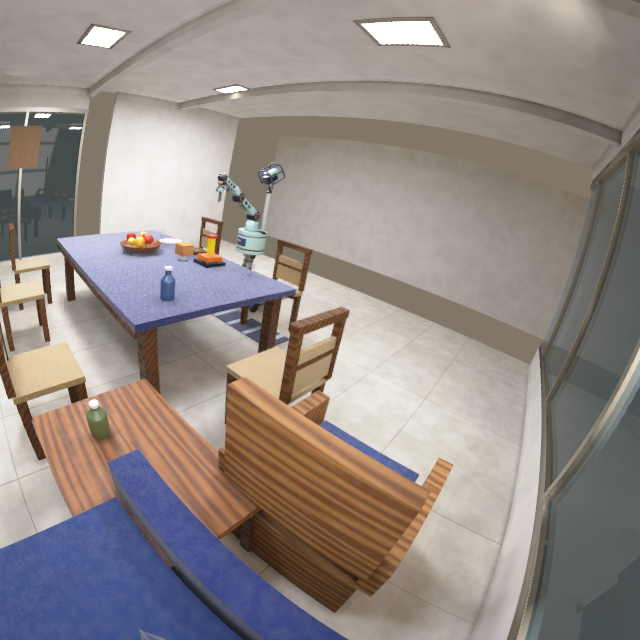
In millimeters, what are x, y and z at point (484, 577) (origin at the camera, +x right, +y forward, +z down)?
(905, 1234, 1417)

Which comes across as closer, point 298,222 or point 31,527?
point 31,527

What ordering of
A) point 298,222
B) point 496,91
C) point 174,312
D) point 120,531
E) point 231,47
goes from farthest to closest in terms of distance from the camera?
point 298,222, point 231,47, point 496,91, point 174,312, point 120,531

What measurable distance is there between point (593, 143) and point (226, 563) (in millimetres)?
4354

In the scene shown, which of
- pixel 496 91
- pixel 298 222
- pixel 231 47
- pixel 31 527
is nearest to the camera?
pixel 31 527

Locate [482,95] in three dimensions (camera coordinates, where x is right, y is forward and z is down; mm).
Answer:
(1565, 2342, -2162)

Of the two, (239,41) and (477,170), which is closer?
(239,41)

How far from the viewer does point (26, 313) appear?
8.568 feet

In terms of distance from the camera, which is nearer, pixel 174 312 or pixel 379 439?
pixel 174 312

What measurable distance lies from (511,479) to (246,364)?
214.7cm

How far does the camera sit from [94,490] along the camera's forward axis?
920 mm

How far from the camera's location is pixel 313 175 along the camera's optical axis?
797.3 cm

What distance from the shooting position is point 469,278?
20.647 feet

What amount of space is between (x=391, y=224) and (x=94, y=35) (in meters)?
6.585

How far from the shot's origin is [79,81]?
3.055 m

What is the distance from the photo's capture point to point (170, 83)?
145.81 inches

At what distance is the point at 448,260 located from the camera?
6483 mm

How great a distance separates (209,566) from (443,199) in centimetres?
705.7

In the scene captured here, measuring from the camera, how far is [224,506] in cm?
105.9

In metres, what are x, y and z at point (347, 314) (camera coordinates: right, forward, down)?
(0.157, 1.860, -0.031)

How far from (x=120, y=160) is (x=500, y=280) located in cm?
769.1

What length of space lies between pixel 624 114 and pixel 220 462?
3.594 metres

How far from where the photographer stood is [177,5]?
1.511 meters
